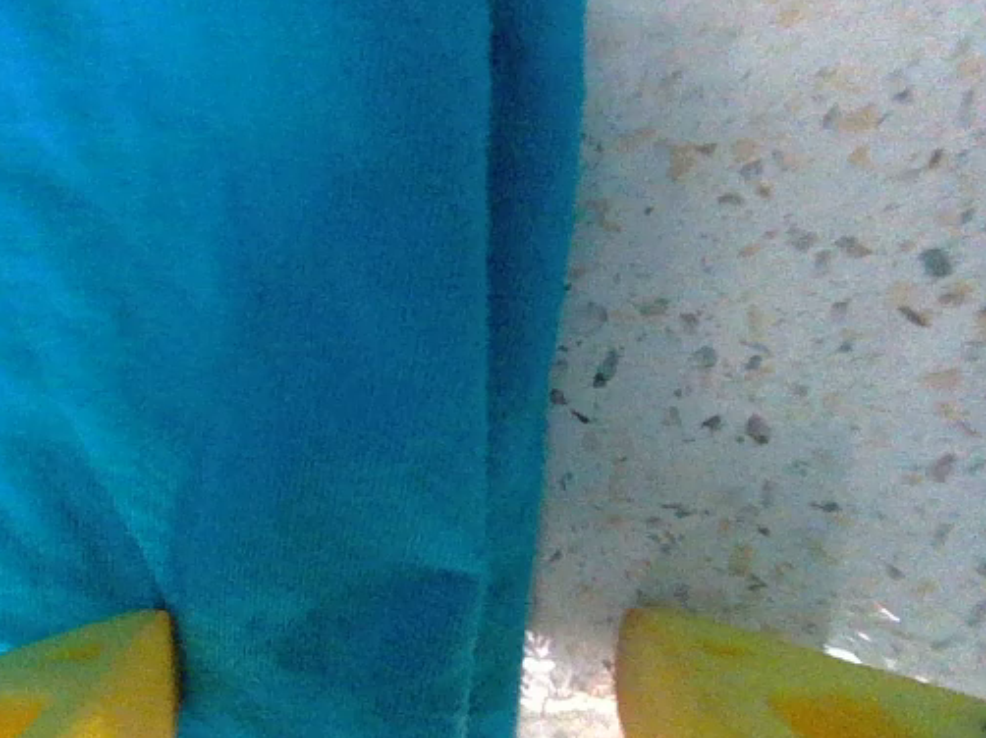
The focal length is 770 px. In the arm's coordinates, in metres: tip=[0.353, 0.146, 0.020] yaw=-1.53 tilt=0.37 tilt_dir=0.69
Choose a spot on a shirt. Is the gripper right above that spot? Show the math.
Shirt: at (148, 242)
Going straight down, the gripper lands at: (399, 645)
Offset right in the image ≈ -0.031 m
Offset up in the image ≈ 0.049 m
Image right, in the arm's axes = (cos(yaw), sin(yaw)) = (cos(-1.53), sin(-1.53)) = (0.041, -0.999)
Image up, in the arm's axes = (-sin(yaw), cos(yaw)) = (0.999, 0.041)
Move = offset right × image right + offset up × image up = -0.031 × (0.041, -0.999) + 0.049 × (0.999, 0.041) = (0.048, 0.033) m
Target = tip + move = (0.353, 0.146) + (0.048, 0.033) = (0.401, 0.179) m
Distance to move = √(0.048² + 0.033²) = 0.058 m
Lined up (within 0.02 m)? 0.058 ≥ 0.02, so no
